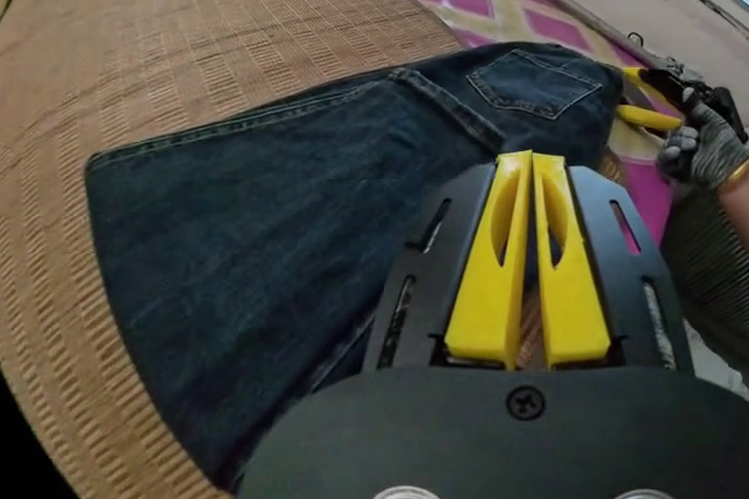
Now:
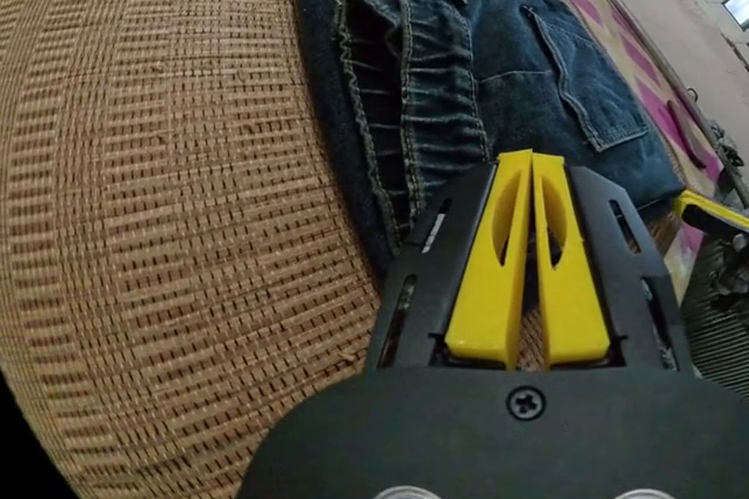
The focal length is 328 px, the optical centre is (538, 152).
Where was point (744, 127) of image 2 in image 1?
[704, 51]
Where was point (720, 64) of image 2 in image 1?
out of view
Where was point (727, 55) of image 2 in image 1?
out of view
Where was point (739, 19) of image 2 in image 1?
out of view
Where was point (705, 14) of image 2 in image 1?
out of view
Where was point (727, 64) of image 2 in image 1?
out of view
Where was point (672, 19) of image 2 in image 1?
out of view
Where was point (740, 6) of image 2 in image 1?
out of view
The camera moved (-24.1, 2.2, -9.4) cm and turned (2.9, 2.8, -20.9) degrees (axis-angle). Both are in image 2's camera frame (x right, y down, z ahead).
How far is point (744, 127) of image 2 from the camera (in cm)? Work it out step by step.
Match in image 1: (704, 51)
Lens distortion: too large to triangulate
Depth: about 128.8 cm
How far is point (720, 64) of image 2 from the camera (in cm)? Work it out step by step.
Match in image 1: out of view, so can't triangulate
Depth: about 130.7 cm
